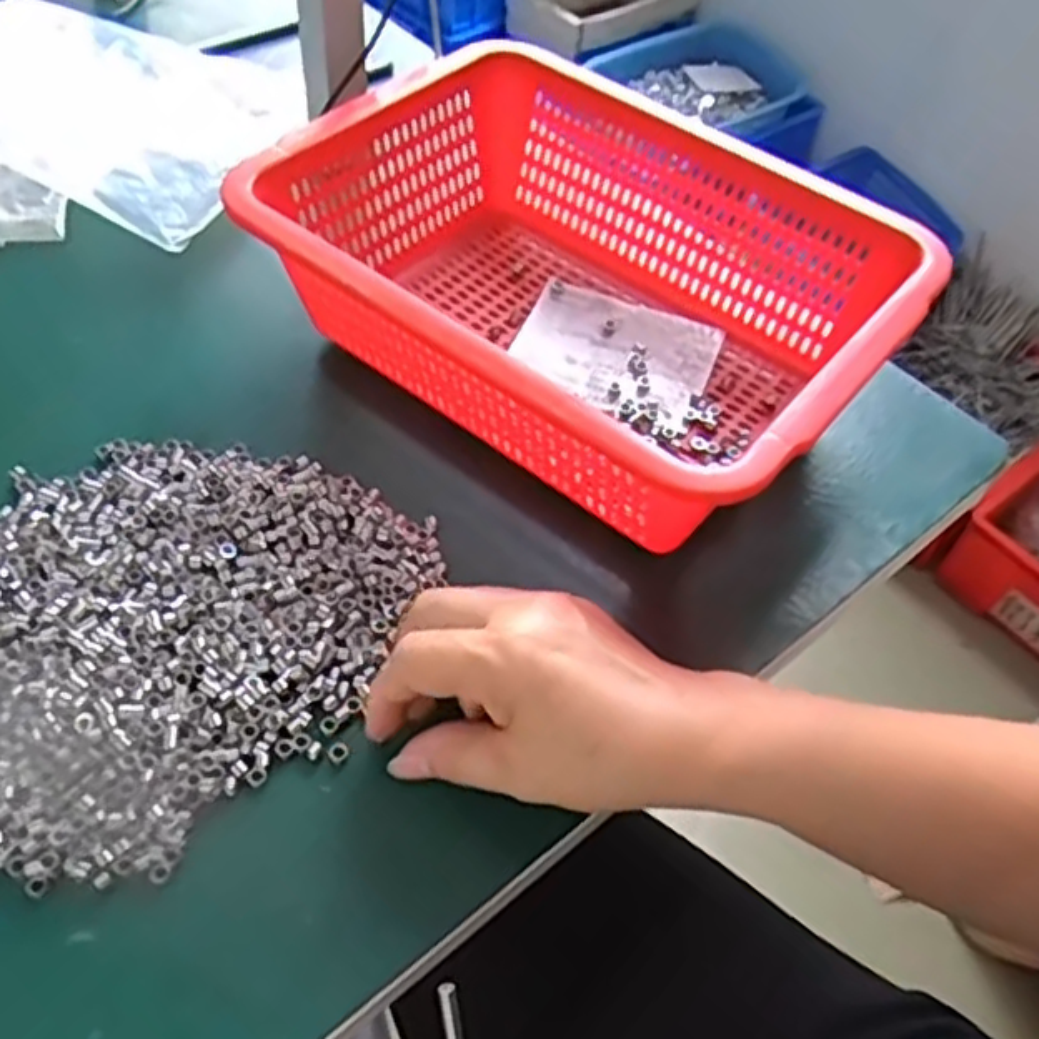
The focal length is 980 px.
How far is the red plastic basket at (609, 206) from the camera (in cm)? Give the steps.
Endpoints: (316, 119), (811, 449)
Real size ≈ 30.8 cm
Size in pixels = √((811 − 316)² + (449 − 119)²) = 595 px
Depth = focal length × real size ÷ size in pixels = 980 × 30.8 ÷ 595 = 50.7 cm
